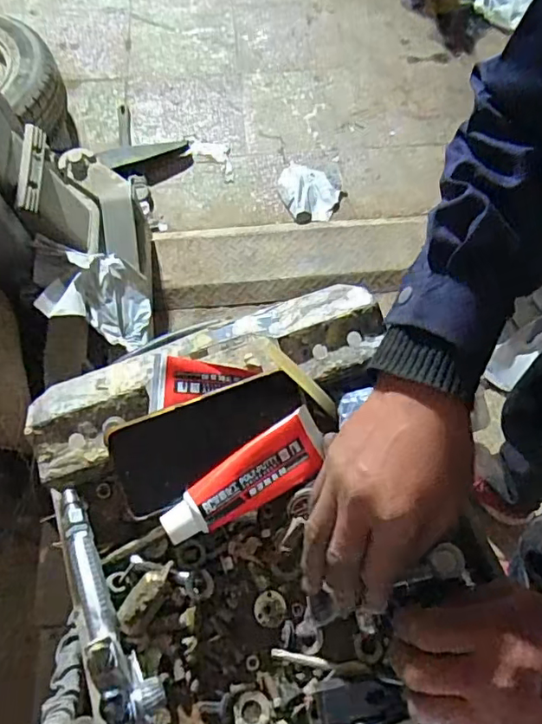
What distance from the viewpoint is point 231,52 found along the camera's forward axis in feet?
6.327

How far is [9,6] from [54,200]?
55.77 inches

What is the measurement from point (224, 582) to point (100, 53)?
2043mm

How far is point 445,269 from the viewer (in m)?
0.368

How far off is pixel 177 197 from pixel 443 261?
1429 mm

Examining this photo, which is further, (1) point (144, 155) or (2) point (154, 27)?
(2) point (154, 27)

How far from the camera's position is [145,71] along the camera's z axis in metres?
1.894

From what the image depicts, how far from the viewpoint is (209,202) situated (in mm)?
1679

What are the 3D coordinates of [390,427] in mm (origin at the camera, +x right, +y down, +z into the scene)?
(80, 43, 361)

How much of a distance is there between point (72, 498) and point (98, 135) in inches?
66.11

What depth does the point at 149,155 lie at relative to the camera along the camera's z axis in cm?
168.7

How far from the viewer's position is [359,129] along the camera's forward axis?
5.781 feet

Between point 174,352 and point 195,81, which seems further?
point 195,81

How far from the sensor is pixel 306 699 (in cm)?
41.8

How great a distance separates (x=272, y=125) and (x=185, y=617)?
1.687 metres

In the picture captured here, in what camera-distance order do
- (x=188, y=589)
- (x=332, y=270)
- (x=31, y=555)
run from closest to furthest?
(x=188, y=589) < (x=31, y=555) < (x=332, y=270)

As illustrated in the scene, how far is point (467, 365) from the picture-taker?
1.164ft

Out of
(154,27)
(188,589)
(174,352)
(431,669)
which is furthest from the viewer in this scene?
(154,27)

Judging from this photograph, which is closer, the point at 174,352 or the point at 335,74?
the point at 174,352

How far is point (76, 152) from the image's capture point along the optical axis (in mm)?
1447

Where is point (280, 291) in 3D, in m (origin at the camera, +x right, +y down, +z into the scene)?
(0.028, -0.202, 1.536)

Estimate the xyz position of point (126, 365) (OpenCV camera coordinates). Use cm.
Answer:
(-12.8, 0.2, 49.8)

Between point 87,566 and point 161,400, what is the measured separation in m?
0.135
